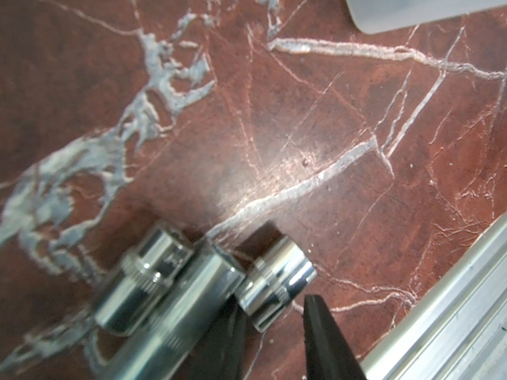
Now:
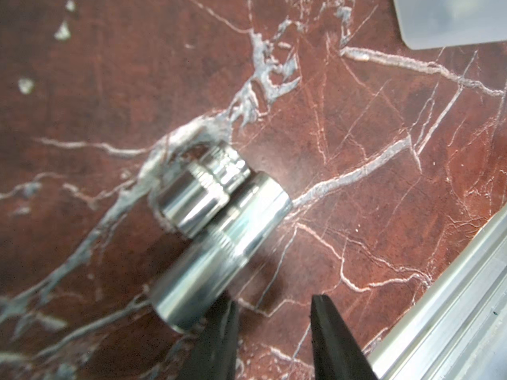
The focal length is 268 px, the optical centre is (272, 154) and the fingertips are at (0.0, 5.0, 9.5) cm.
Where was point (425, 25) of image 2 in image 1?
[377, 6]
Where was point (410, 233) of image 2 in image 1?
[383, 247]
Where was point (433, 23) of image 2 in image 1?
[387, 2]
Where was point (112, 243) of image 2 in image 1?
out of view
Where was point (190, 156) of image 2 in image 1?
[70, 186]
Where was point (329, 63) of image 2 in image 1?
[254, 61]
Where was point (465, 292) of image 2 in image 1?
[464, 307]
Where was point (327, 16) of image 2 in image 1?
[247, 3]
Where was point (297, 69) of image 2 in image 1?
[209, 71]
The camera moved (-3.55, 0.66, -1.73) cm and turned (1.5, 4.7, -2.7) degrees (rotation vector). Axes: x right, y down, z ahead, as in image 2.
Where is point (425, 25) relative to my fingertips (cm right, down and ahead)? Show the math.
Same point in image 1: (377, 6)
Lens distortion: small
Corrected for the turn = (377, 6) rotated by (-1.5, -4.7, 2.7) degrees = (357, 23)
Parallax in x = 357 − 425 = -68 px
Pixels from centre = 357 − 272 = 85 px
Depth = (focal length × move right − pixels from centre × move ahead) / parallax = (268 × (-3.55) − 85 × (-1.73)) / (-68) = (-951.4 − (-147.05)) / (-68) = -804.35 / (-68) = 11.8 cm
Right of the camera ≈ 6.7 cm
Down from the camera ≈ -5.3 cm
From the fingertips = (right, down, depth) − fingertips = (6.7, -5.3, 11.8) − (0.0, 5.0, 9.5) = (6.7, -10.3, 2.3) cm
Between the fingers? no
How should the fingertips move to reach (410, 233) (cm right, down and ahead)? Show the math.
Same point in image 1: (383, 247)
Lens distortion: small
Corrected for the turn = (383, 247) rotated by (-1.5, -4.7, 2.7) degrees = (354, 257)
Parallax in x = 354 − 410 = -56 px
Pixels from centre = 354 − 272 = 82 px
Depth = (focal length × move right − pixels from centre × move ahead) / parallax = (268 × (-3.55) − 82 × (-1.73)) / (-56) = (-951.4 − (-141.86)) / (-56) = -809.54 / (-56) = 14.5 cm
Right of the camera ≈ 7.5 cm
Down from the camera ≈ 3.9 cm
From the fingertips = (right, down, depth) − fingertips = (7.5, 3.9, 14.5) − (0.0, 5.0, 9.5) = (7.5, -1.1, 5.0) cm
Between the fingers? no
